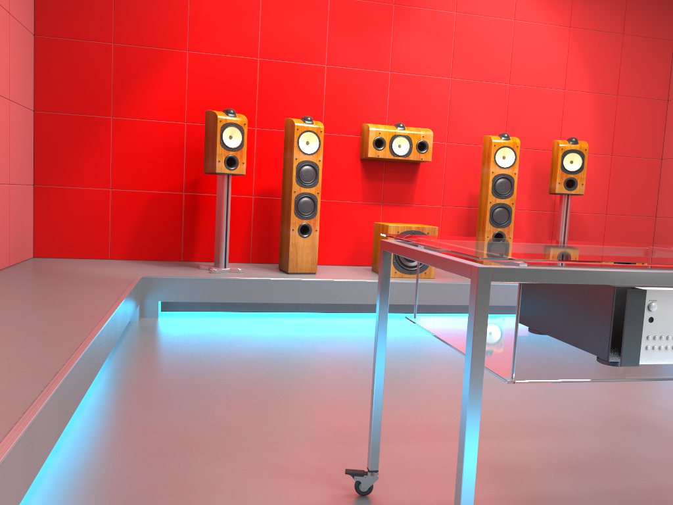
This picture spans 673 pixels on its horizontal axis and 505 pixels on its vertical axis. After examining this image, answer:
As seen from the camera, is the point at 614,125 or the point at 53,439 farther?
the point at 614,125

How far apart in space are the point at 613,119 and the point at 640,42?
0.68 metres

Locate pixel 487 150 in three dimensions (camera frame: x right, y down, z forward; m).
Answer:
(1.10, -0.74, 4.26)

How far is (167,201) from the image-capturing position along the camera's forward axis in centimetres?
420

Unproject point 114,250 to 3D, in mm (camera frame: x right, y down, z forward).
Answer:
(-1587, -12, 4156)

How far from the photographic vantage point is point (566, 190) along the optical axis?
4.28 metres

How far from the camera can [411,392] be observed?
7.82ft

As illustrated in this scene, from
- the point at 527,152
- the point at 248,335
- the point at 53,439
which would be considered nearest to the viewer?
the point at 53,439

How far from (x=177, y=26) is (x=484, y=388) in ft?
10.5

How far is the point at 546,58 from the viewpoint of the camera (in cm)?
472

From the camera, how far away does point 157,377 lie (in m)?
2.40

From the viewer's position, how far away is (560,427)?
209 centimetres

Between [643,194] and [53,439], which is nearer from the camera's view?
[53,439]

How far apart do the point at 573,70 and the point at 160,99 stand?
10.8 ft

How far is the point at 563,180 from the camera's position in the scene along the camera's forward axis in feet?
14.0

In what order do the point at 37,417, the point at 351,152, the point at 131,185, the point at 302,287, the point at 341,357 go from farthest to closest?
1. the point at 351,152
2. the point at 131,185
3. the point at 302,287
4. the point at 341,357
5. the point at 37,417

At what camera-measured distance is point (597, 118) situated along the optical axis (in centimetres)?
488

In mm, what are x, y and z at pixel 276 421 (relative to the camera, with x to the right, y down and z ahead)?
(-207, 580, 2004)

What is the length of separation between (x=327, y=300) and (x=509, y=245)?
2.50 metres

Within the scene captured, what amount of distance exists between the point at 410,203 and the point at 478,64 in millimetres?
1222

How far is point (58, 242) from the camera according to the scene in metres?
4.07

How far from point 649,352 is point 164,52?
384cm

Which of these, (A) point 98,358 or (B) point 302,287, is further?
(B) point 302,287
